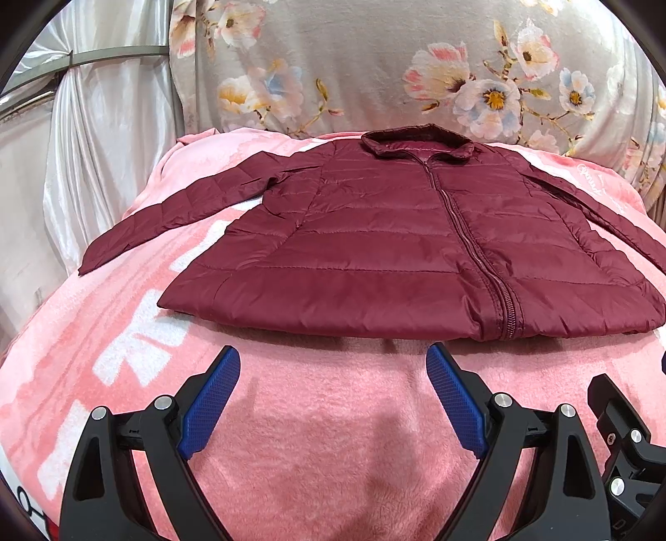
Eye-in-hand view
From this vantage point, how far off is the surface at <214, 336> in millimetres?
Maybe 175 mm.

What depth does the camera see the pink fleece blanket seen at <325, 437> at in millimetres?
About 115 mm from the camera.

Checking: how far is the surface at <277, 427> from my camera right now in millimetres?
The surface at <277, 427> sits about 121 mm away.

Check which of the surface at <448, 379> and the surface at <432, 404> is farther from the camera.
The surface at <432, 404>.

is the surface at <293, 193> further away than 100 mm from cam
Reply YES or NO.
YES

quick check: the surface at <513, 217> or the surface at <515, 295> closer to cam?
the surface at <515, 295>

